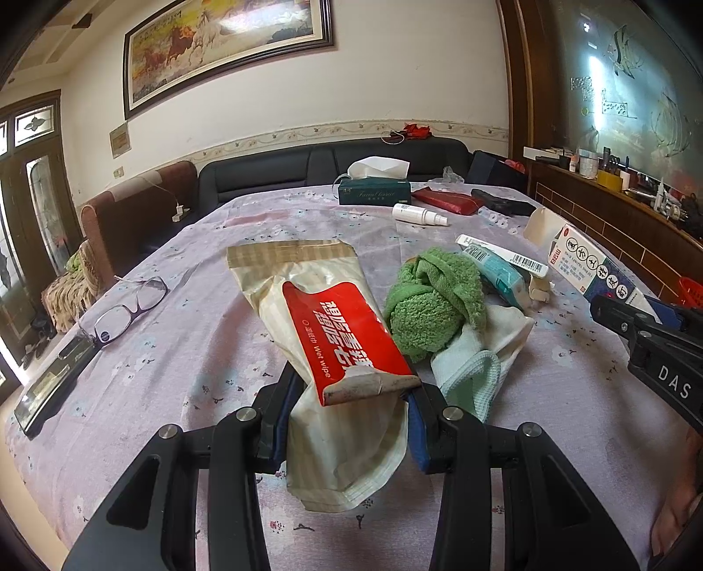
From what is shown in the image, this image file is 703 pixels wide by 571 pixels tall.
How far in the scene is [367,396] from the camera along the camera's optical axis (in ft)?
0.28

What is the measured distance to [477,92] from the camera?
4.276ft

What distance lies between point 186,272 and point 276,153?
1.48m

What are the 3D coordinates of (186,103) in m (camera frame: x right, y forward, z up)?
(-1.269, 1.420, 1.469)

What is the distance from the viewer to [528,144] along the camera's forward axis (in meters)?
1.07

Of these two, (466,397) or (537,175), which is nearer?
(466,397)

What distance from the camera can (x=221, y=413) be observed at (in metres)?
0.16

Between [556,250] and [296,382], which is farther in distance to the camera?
[556,250]

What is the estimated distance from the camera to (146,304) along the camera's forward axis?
0.922 ft

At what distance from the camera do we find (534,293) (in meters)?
0.22

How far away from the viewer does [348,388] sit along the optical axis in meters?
0.08

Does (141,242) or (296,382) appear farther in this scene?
(141,242)

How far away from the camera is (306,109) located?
149.6cm

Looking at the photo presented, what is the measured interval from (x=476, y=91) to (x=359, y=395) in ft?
6.68

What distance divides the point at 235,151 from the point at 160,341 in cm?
192.0

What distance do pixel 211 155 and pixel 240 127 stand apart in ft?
1.05

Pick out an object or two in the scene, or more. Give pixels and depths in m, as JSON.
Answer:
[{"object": "teal box", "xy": [501, 272], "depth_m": 0.216}, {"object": "purple flowered table", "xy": [176, 352], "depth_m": 0.213}, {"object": "empty wet wipe packet", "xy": [325, 325], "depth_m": 0.106}]

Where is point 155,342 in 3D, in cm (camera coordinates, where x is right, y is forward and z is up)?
(-20.2, 22.3, -5.1)
